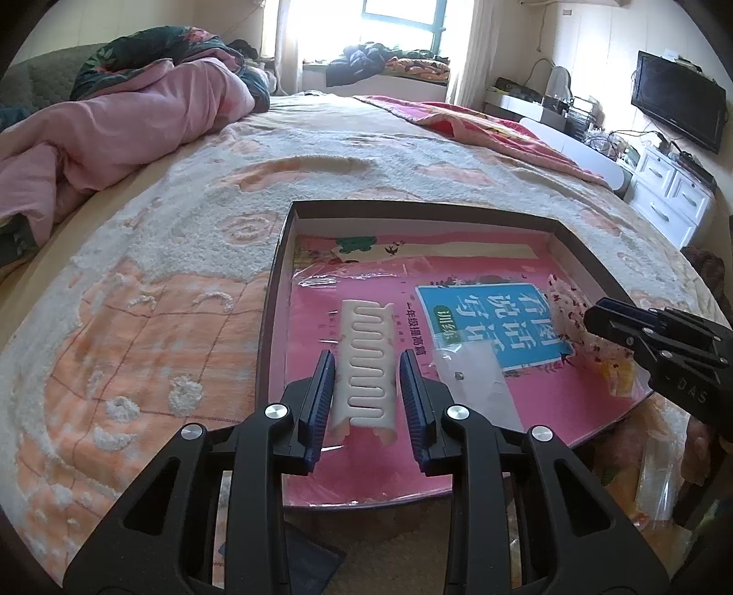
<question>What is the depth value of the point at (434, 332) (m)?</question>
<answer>Looks like 0.182 m.</answer>
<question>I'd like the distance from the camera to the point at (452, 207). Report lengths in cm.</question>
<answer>The depth is 25.8 cm.</answer>
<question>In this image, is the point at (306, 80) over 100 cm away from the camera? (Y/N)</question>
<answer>Y</answer>
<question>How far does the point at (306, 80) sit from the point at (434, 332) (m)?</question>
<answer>The distance is about 2.676 m.</answer>
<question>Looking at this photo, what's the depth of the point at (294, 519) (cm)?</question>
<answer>Somewhere near 9.4 cm.</answer>
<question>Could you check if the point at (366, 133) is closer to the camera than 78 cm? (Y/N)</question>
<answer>Y</answer>
